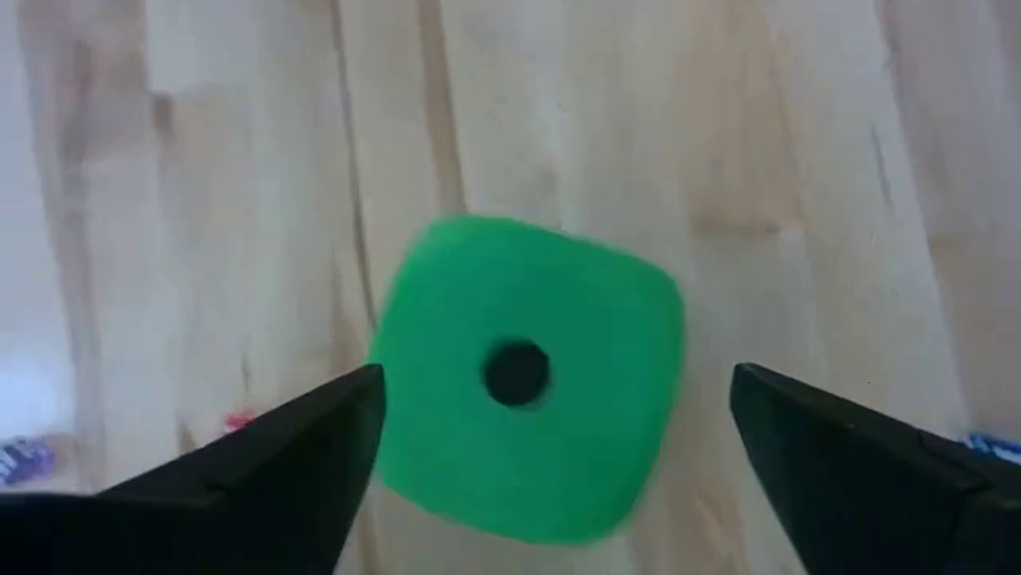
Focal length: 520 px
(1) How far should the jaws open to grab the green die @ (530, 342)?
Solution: 3.0 inches
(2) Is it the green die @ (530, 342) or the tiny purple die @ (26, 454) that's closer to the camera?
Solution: the green die
